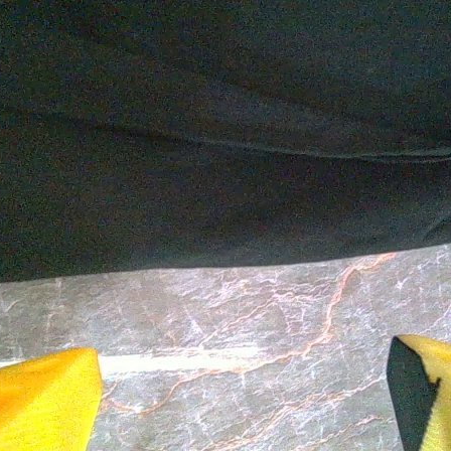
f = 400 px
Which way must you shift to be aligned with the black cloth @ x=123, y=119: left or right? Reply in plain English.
Horizontally, the black cloth @ x=123, y=119 is offset from the gripper to the left.
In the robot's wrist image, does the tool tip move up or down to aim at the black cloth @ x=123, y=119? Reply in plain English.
To be aimed dead at the black cloth @ x=123, y=119, I should move in my camera view up.
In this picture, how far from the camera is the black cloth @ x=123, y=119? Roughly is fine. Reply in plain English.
The estimated depth of the black cloth @ x=123, y=119 from the camera is 171 mm.
